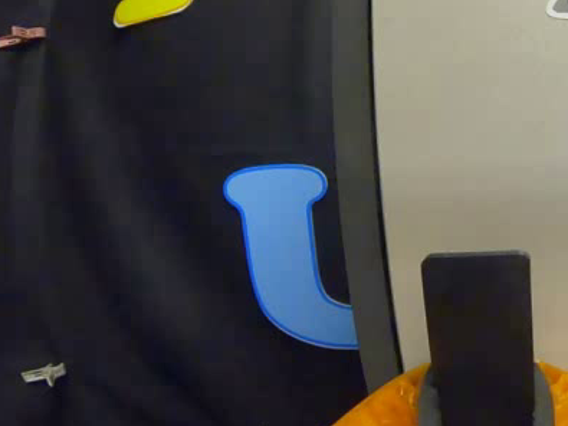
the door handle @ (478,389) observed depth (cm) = 12.0
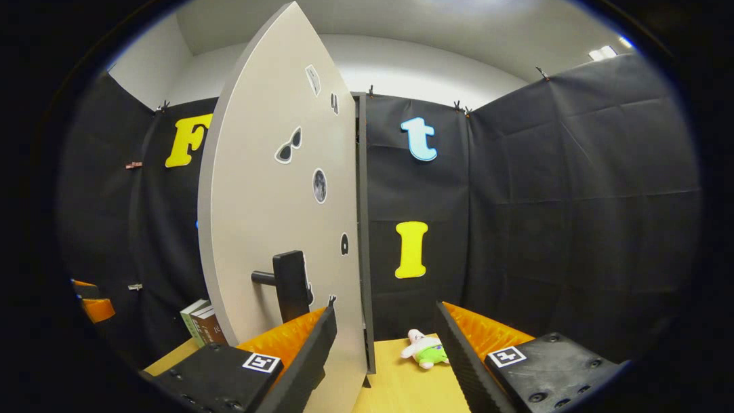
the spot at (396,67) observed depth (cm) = 111.6
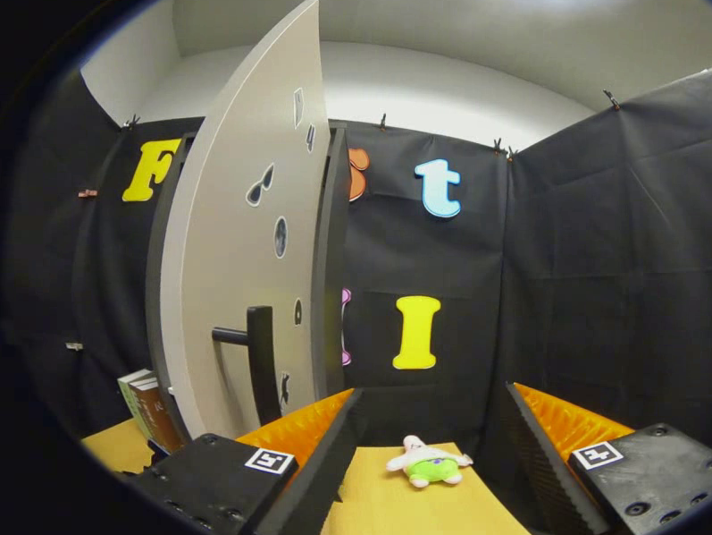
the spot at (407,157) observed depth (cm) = 100.0
